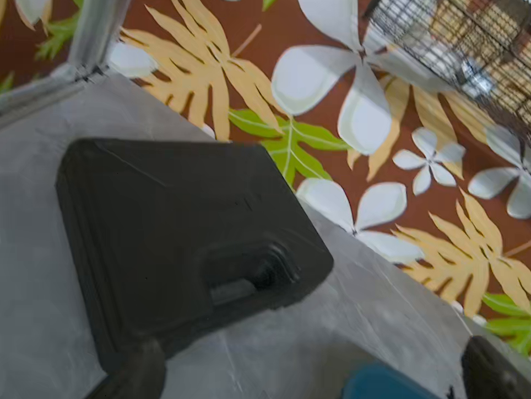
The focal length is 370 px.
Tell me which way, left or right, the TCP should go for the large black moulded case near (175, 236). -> left
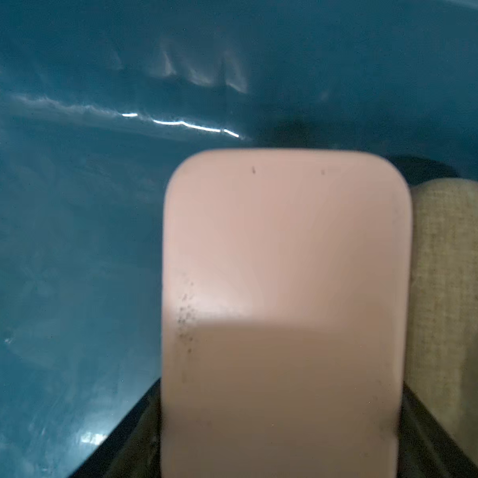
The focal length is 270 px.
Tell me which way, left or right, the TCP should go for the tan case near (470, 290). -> right
